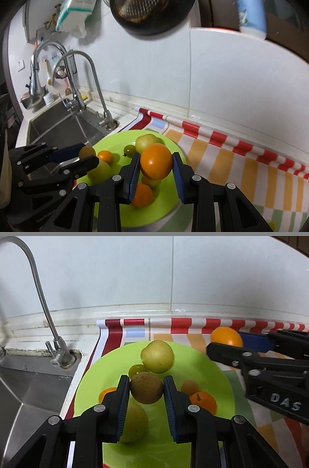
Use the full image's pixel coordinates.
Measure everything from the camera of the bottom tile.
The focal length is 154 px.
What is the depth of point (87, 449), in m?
0.045
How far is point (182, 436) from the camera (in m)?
0.061
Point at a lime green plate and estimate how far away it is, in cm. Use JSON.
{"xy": [218, 378], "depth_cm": 21.1}
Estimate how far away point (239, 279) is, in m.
0.267
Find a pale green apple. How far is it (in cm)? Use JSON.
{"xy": [157, 356], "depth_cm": 21.9}
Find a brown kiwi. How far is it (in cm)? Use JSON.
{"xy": [146, 388], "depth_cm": 10.9}
